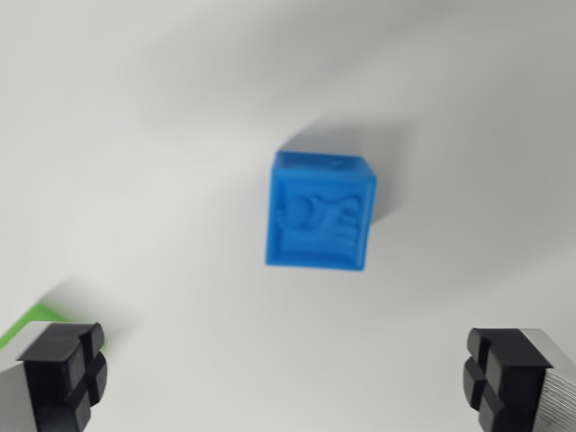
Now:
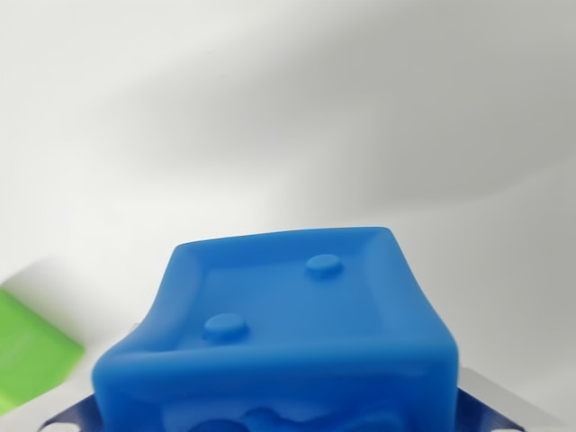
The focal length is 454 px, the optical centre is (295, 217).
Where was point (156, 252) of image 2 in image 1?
[151, 265]
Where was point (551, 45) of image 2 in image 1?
[417, 84]
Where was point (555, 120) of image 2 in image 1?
[430, 137]
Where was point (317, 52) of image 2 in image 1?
[248, 108]
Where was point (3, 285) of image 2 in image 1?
[39, 302]
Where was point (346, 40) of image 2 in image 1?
[268, 97]
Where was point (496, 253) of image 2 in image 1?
[404, 238]
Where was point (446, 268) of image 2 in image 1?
[369, 253]
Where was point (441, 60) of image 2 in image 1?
[339, 104]
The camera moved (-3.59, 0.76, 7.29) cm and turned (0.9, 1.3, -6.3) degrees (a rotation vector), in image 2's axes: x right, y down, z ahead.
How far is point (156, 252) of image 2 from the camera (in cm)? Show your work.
Match in image 1: (151, 265)
Lens distortion: small
Without the rotation = (151, 265) rotated by (-0.9, -1.3, 6.3) degrees = (135, 256)
Shift in x = 135 - 156 = -21 px
Pixels from centre = 135 - 295 = -160 px
Depth = (focal length × move right - pixels from centre × move ahead) / shift = (454 × (-3.59) - (-160) × 7.29) / (-21) = (-1629.86 - (-1166.4)) / (-21) = -463.46 / (-21) = 22.1 cm
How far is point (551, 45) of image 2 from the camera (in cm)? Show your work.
Match in image 1: (417, 84)
Lens distortion: small
Without the rotation = (417, 84) rotated by (-0.9, -1.3, 6.3) degrees = (419, 106)
Shift in x = 419 - 551 = -132 px
Pixels from centre = 419 - 295 = 124 px
Depth = (focal length × move right - pixels from centre × move ahead) / shift = (454 × (-3.59) - 124 × 7.29) / (-132) = (-1629.86 - 903.96) / (-132) = -2533.82 / (-132) = 19.2 cm
